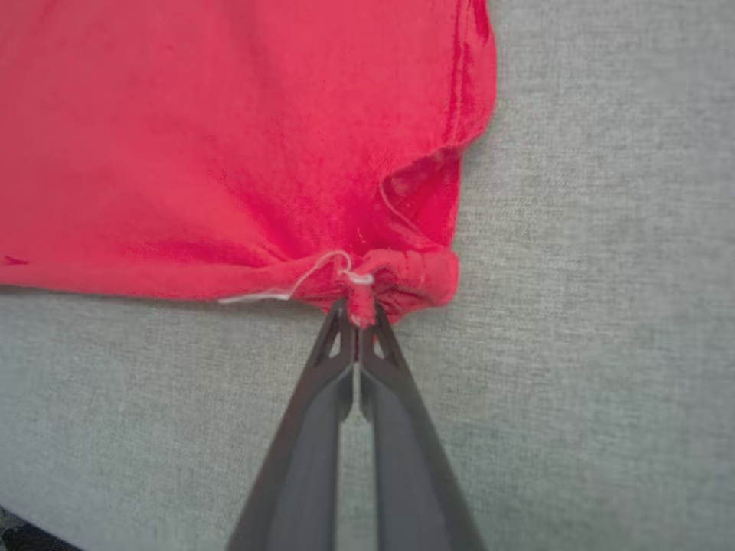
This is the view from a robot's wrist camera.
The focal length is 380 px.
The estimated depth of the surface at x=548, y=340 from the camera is 12.4cm.
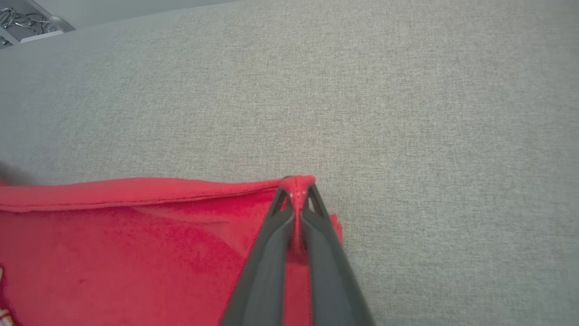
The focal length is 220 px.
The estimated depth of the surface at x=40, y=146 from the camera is 24.4cm.
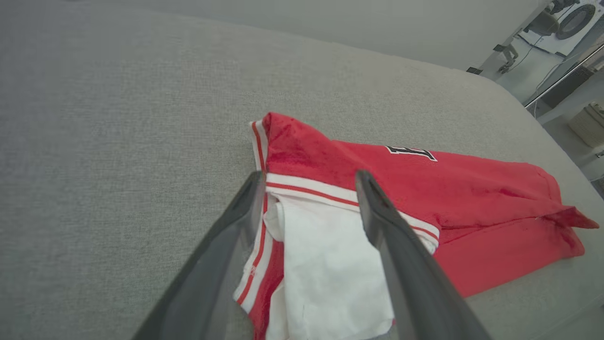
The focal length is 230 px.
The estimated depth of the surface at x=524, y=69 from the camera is 198.0cm.
